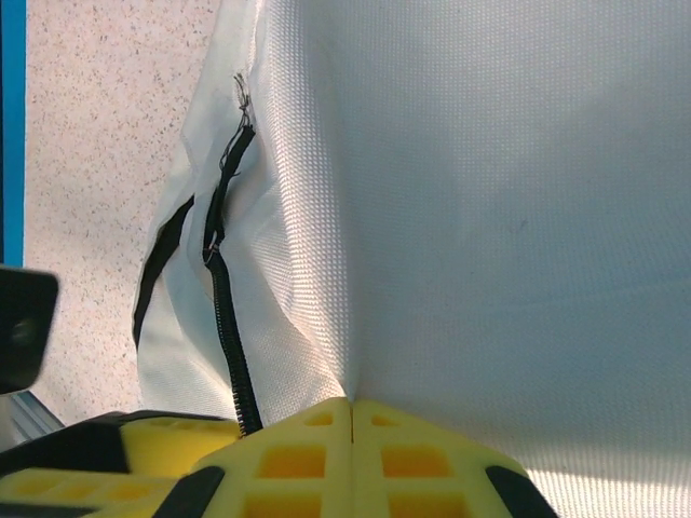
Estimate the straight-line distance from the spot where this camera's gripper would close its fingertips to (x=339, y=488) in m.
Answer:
0.035

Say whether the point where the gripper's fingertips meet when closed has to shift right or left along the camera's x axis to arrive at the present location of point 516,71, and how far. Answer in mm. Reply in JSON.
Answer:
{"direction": "right", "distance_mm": 60}

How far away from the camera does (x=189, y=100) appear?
30.0cm

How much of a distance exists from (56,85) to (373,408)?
1.515 ft

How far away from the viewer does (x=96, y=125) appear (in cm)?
36.7

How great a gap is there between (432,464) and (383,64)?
14.0 cm

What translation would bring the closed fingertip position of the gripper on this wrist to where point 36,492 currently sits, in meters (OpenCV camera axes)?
(-0.078, 0.022, 0.010)

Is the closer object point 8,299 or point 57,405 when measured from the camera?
point 8,299

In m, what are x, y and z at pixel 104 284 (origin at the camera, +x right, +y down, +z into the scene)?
(-0.225, 0.019, 0.389)

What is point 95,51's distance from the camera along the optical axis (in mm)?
355

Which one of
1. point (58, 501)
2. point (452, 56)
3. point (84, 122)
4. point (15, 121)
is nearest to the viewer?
point (58, 501)

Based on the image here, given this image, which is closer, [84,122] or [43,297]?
[43,297]

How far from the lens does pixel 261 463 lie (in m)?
0.067

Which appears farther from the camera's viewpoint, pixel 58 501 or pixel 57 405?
pixel 57 405

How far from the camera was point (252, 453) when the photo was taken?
0.067 metres

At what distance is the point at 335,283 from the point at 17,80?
0.506 metres

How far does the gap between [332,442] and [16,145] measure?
54.7cm

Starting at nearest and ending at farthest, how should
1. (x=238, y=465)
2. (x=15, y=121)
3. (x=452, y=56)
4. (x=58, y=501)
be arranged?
(x=238, y=465), (x=58, y=501), (x=452, y=56), (x=15, y=121)

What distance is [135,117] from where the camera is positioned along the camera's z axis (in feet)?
1.102

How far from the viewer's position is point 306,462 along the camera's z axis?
2.81 inches

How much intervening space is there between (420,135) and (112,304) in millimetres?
346

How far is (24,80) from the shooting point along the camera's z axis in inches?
16.88

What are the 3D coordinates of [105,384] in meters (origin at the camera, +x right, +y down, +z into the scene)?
(-0.236, 0.119, 0.409)

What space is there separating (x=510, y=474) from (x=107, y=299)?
41.0 centimetres

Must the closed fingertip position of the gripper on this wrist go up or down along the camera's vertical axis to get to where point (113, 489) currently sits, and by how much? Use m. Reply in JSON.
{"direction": "down", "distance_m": 0.022}

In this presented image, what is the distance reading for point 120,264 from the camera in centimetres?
37.2

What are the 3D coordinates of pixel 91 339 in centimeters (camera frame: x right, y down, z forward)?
(-25.3, 7.5, 41.4)
